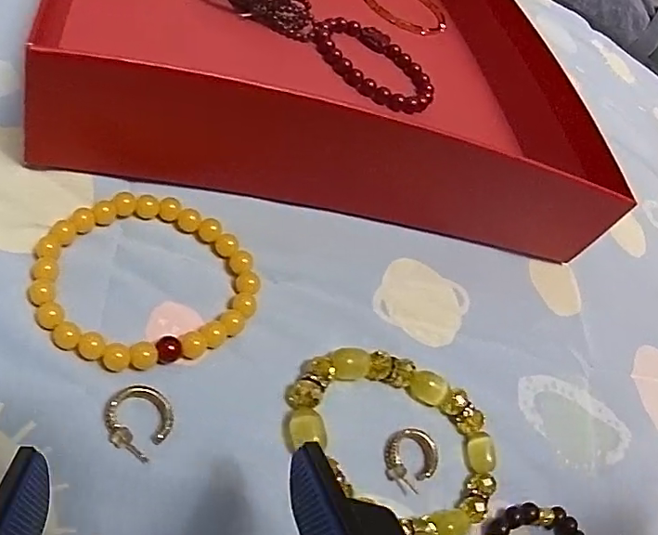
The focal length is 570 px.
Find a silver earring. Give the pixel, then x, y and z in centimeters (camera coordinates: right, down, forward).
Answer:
[135,433], at (-4.9, 4.3, 13.8)

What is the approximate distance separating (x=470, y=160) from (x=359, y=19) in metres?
0.15

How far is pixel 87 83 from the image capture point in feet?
0.46

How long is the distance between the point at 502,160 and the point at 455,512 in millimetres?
116

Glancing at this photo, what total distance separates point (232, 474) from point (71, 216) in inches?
3.48

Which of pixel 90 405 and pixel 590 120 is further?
pixel 590 120

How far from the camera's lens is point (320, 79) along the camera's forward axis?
0.25 meters

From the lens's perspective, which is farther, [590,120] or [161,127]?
[590,120]

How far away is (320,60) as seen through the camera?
0.26 m

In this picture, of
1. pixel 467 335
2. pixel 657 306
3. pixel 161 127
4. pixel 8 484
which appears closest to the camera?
pixel 8 484

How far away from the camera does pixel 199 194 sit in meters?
0.19

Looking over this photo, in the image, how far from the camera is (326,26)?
0.889ft

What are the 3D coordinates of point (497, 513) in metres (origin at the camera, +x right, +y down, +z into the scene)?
(0.062, 0.080, 0.177)

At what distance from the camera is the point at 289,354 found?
17.1 cm

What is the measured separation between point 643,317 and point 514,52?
0.524 ft

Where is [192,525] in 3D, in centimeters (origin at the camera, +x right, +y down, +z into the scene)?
(-3.2, 6.6, 13.2)

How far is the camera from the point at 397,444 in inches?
6.72

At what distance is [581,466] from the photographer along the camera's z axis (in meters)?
0.21
